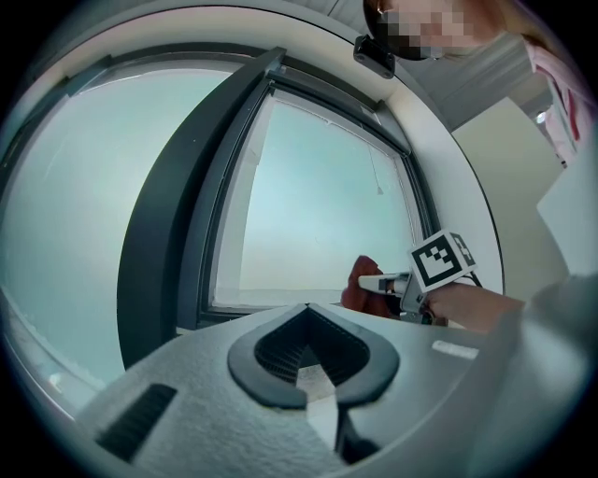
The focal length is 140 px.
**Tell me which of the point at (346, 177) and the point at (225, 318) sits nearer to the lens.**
The point at (225, 318)

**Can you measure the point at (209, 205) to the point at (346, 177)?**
17.3 inches

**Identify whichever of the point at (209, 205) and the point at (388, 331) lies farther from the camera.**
The point at (209, 205)

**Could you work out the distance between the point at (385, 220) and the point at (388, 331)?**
21.3 inches

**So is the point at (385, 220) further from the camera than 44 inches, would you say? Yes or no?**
No

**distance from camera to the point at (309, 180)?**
15.8 inches

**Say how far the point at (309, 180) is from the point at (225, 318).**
15.5 inches

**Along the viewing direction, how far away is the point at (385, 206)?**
21.0 inches

